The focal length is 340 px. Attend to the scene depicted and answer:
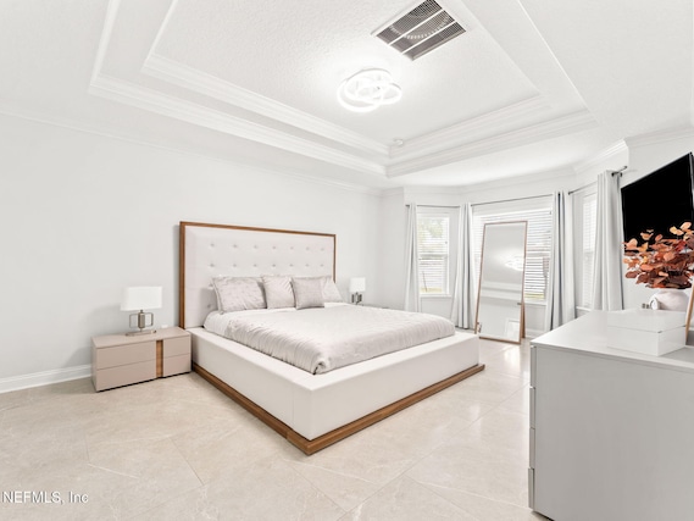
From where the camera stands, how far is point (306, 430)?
7.17 feet

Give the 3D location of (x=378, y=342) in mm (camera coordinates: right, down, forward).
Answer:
(264, 683, 2876)

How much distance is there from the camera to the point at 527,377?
142 inches

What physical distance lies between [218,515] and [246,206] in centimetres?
355

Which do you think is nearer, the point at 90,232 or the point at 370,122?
the point at 90,232

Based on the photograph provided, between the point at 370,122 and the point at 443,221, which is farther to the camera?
the point at 443,221

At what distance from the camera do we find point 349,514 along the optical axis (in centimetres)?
164

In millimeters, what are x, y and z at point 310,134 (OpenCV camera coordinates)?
(-427, -1459, 3978)

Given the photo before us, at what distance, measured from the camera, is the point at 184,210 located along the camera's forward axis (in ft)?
13.0

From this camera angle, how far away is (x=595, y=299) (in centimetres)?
400

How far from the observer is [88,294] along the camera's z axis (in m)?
3.36

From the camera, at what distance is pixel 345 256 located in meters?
5.82

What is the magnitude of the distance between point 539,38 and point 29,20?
309 cm

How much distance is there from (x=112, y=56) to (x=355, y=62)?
1814 millimetres

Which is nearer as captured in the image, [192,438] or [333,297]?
[192,438]

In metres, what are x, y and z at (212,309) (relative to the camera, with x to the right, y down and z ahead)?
(-1.61, 0.58, 4.09)

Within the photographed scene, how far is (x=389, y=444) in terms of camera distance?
226 cm

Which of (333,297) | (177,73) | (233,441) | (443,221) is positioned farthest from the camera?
(443,221)

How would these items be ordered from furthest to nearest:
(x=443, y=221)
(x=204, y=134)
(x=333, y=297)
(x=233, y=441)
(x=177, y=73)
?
(x=443, y=221)
(x=333, y=297)
(x=204, y=134)
(x=177, y=73)
(x=233, y=441)

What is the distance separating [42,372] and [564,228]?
629 cm

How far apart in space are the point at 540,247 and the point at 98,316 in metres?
5.80

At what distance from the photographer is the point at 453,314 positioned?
604 cm

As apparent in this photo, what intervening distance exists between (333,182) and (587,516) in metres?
4.87
